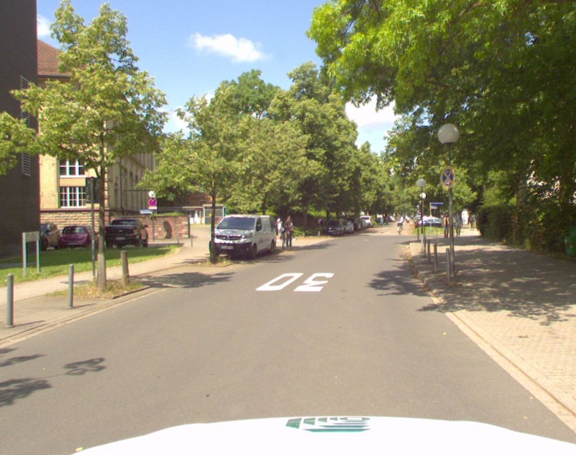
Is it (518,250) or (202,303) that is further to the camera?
(518,250)

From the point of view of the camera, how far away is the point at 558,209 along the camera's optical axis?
57.8 ft

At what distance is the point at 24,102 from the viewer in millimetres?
11184

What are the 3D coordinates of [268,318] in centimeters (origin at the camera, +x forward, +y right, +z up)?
(806, -27, -139)

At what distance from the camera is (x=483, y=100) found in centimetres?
1035

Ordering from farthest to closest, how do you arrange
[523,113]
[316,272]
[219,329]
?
[316,272]
[523,113]
[219,329]

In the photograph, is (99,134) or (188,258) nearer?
(99,134)

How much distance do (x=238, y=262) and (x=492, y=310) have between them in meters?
12.9

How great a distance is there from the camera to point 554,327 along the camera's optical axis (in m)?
6.82

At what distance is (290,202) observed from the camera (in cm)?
4509

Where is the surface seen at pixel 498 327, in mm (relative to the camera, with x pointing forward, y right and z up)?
(6930, 2916, -1349)

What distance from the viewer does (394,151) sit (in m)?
28.7

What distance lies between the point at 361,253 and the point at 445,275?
35.4ft

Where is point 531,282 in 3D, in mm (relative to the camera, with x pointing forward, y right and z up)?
(10988, 5378, -1185)

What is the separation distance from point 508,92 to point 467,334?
213 inches

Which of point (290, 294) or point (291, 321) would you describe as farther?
point (290, 294)

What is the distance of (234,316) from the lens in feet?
26.9

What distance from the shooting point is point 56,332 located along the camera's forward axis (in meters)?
7.63

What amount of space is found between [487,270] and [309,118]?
2972 centimetres

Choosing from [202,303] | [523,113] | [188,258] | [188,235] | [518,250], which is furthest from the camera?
[188,235]

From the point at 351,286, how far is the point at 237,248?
1028cm

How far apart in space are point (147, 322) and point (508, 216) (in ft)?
85.8

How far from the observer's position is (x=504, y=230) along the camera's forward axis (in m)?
28.0
